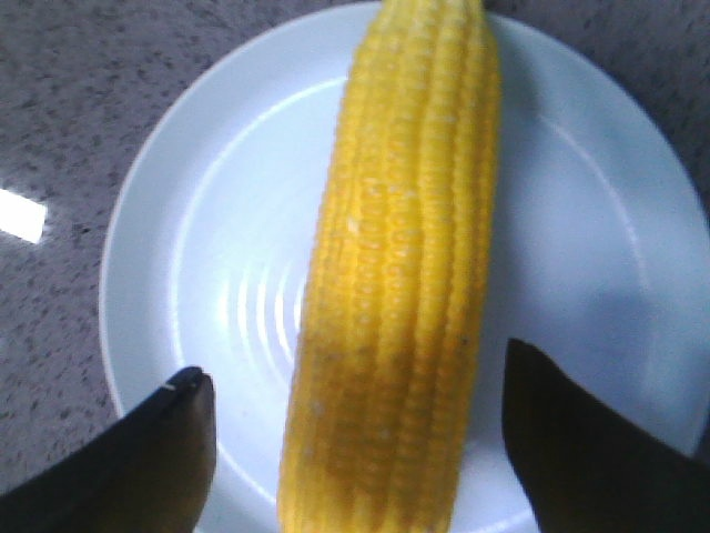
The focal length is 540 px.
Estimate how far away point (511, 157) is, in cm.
16.6
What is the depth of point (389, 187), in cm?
13.0
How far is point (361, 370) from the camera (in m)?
0.132
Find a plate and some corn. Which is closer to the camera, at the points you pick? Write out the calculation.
Plate: pixel (600, 263), depth ≈ 16.0 cm
Corn: pixel (393, 304), depth ≈ 13.1 cm
Compare the depths: 13.1 < 16.0
Closer: corn
